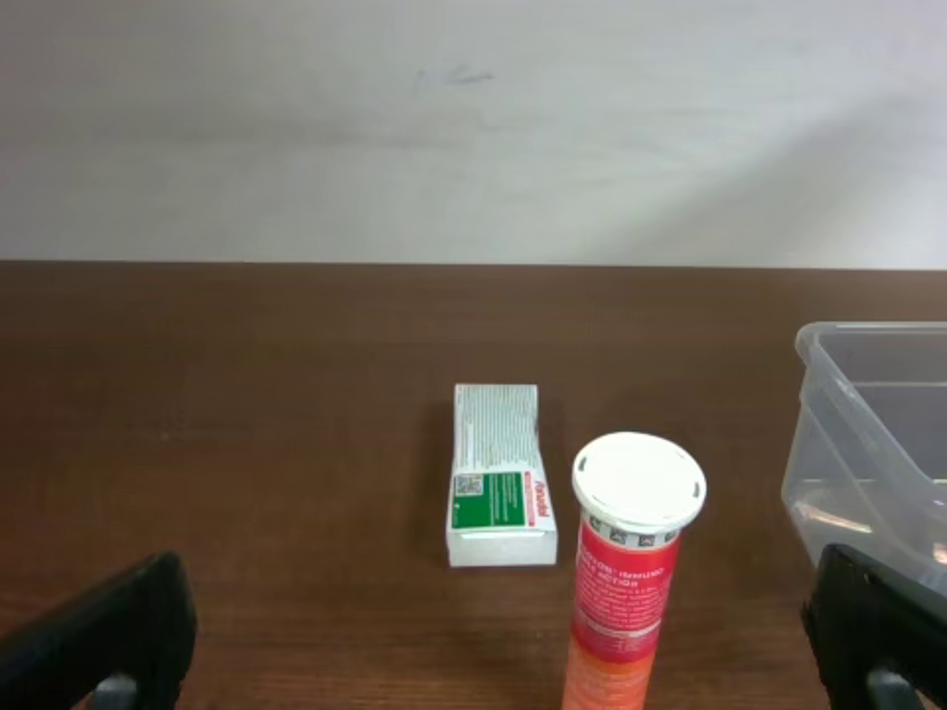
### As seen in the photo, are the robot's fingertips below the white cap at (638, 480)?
Yes

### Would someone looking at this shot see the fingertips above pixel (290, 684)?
Yes

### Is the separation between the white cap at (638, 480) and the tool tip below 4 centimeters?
No

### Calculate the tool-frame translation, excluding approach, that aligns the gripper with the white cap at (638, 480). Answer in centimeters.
3.4 centimeters right, 2.7 centimeters down

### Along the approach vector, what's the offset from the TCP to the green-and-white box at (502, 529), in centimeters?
Approximately 15.8 centimeters

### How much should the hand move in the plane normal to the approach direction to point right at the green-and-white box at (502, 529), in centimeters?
0.1 centimeters left, 12.9 centimeters down

